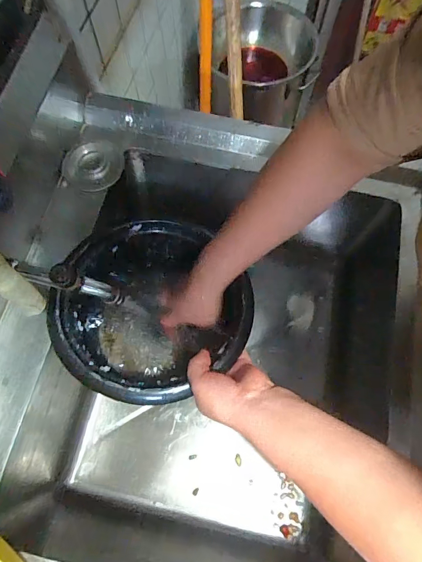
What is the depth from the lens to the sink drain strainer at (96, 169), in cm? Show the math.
Edges: (61, 166), (124, 166)
Actual size parallel to the image plane: about 9.0 cm
Apparent size = 124 - 61 = 63 px
Focal length: about 370 px
Distance = focal length * actual size / apparent size = 370 * 9.0 / 63 = 52.9 cm
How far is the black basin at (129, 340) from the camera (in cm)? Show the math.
Edges: (47, 309), (255, 310)
Actual size parallel to the image plane: about 27.3 cm
Apparent size = sqrt((255 - 47)^2 + (310 - 309)^2) = 208 px
Distance = focal length * actual size / apparent size = 370 * 27.3 / 208 = 48.6 cm
